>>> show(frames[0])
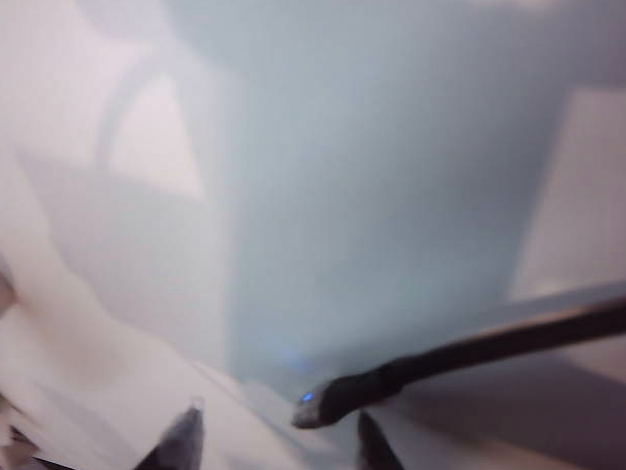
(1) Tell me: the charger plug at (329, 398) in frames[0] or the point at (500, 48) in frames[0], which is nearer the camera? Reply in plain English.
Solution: The point at (500, 48) in frames[0] is closer to the camera.
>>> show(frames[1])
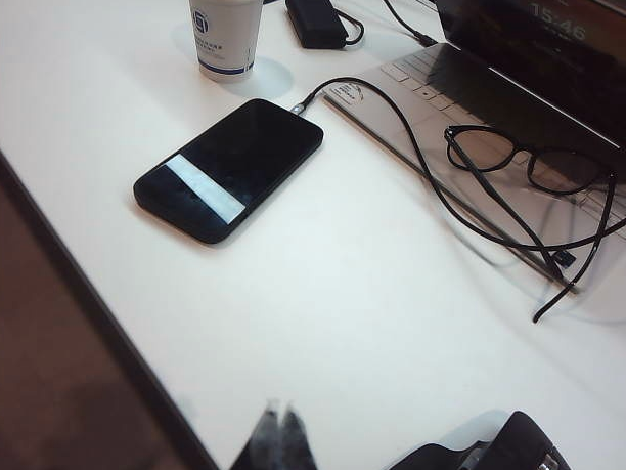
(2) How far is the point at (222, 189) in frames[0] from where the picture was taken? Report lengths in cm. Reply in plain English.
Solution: 9.0 cm or so.
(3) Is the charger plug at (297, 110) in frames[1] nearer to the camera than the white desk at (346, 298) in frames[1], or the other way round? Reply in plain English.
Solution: Closer: the white desk
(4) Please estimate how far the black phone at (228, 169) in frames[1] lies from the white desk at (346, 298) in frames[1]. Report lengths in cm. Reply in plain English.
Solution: Close to 14.1 cm.
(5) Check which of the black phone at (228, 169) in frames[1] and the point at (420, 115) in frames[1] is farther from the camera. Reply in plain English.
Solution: The point at (420, 115) in frames[1], by depth.
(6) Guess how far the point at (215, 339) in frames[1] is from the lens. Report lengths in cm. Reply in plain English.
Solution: The depth is 28.9 cm.
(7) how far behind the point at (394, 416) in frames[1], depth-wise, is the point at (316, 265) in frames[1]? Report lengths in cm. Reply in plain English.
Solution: Around 6.2 cm deeper.
